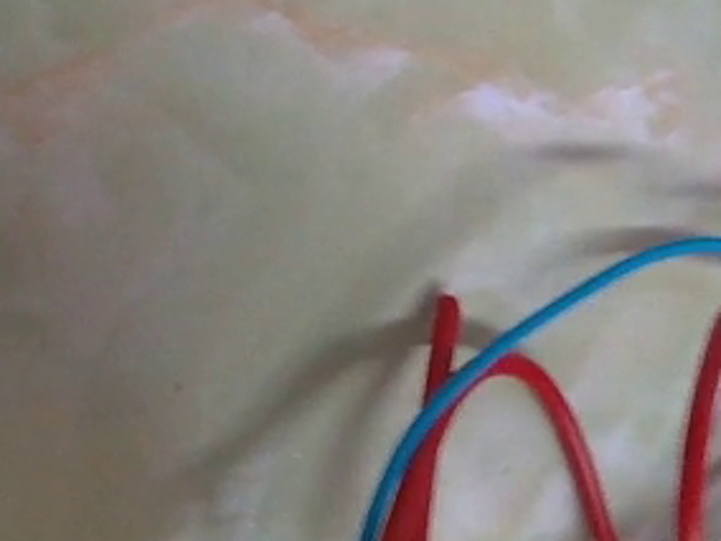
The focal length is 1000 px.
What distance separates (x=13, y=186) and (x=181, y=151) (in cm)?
1.8

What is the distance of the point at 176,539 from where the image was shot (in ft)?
0.35

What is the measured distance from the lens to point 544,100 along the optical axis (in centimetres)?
13.4

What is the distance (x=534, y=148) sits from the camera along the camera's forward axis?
0.438 ft

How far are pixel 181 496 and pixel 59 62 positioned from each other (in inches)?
1.84

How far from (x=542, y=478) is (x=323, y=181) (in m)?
0.05

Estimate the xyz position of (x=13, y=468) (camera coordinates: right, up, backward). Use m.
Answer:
(-0.034, -0.020, -0.097)

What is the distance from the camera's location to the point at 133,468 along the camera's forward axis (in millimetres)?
104

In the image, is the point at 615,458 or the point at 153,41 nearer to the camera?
the point at 153,41

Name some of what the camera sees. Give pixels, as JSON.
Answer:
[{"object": "blue cable", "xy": [554, 306]}]

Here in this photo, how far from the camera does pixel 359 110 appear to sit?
118 mm

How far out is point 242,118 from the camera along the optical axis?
0.358ft

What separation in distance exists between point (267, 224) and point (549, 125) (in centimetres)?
4.5

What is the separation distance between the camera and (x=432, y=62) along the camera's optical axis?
123 millimetres

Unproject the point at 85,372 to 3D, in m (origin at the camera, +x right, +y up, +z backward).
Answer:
(-0.028, -0.010, -0.101)

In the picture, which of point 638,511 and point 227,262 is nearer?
point 227,262

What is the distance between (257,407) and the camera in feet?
0.37
